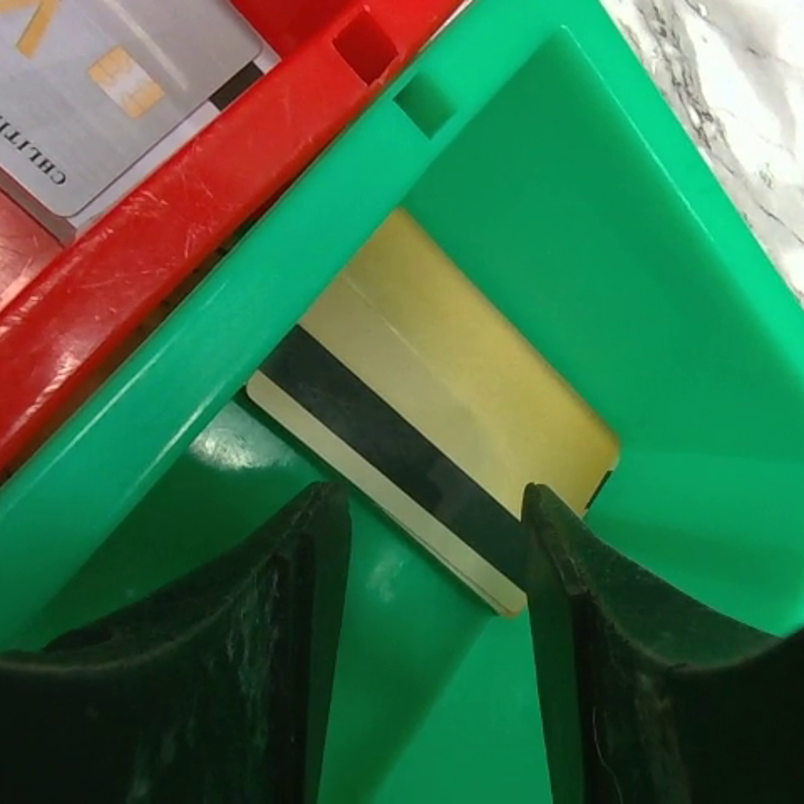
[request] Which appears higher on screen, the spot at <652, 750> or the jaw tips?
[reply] The jaw tips
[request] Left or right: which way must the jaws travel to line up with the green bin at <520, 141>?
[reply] Right
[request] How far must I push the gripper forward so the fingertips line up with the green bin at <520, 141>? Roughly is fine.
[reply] Roughly 36 millimeters
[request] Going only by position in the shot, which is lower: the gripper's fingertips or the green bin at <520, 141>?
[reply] The gripper's fingertips
